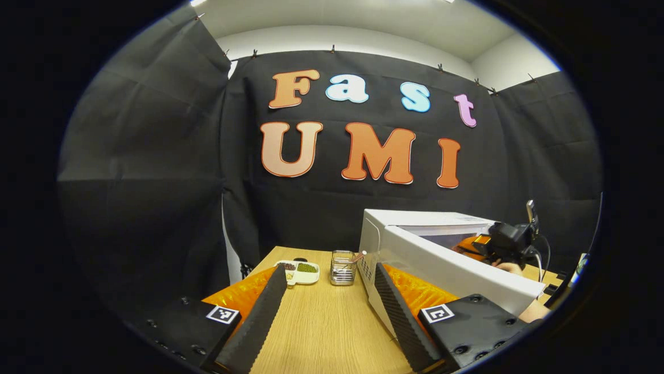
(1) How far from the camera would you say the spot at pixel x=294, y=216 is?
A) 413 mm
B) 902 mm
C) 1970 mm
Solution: B
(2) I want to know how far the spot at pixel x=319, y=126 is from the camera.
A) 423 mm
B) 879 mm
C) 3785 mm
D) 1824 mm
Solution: B
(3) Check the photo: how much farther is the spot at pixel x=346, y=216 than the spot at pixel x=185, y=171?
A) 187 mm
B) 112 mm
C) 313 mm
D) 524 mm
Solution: C
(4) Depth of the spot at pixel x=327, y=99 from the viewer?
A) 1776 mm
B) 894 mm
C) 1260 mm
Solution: B
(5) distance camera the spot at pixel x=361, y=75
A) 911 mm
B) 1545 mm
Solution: A
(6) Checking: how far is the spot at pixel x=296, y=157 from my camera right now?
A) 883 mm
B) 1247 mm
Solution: A
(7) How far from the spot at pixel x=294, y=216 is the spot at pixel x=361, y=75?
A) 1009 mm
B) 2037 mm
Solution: A
